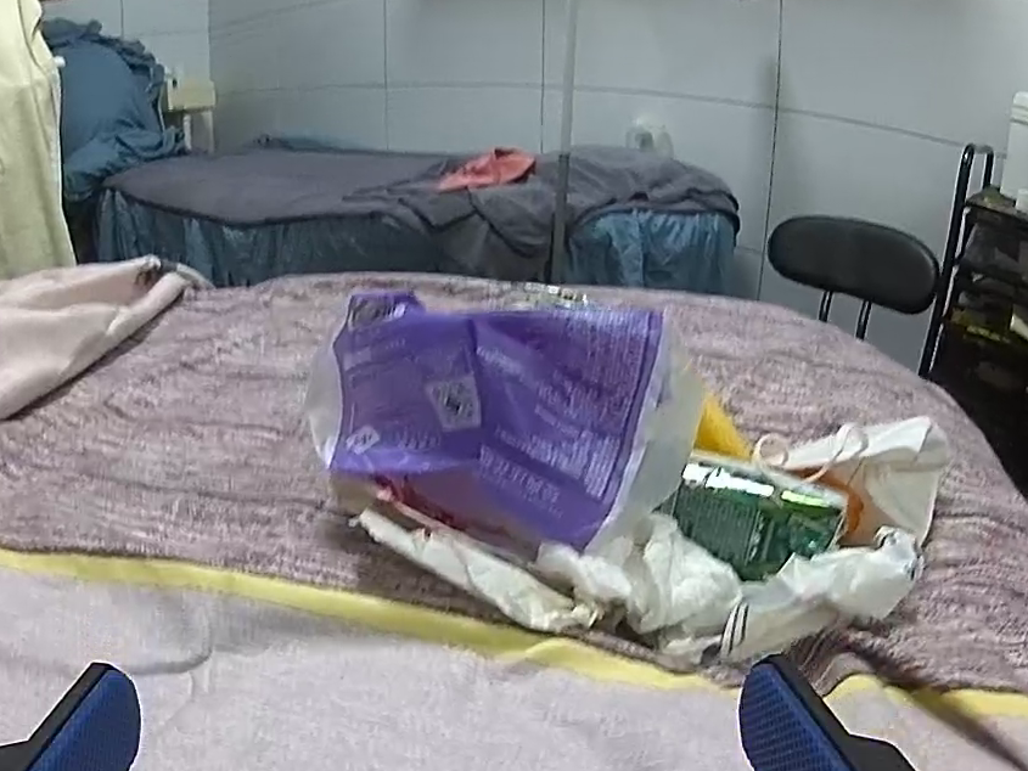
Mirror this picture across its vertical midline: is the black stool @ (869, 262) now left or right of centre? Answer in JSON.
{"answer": "left"}
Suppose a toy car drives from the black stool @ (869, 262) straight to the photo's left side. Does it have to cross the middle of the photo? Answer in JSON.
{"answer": "yes"}
